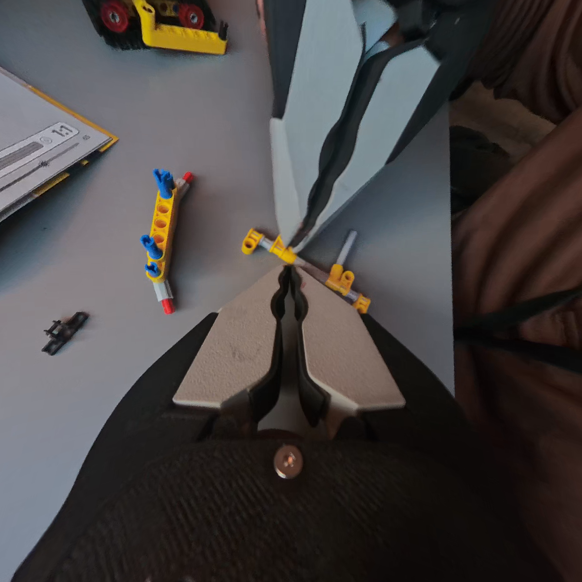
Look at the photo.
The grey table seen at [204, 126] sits sixteen centimetres from the camera.
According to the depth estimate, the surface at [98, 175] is fourteen centimetres from the camera.
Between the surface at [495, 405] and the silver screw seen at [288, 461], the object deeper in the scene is the surface at [495, 405].
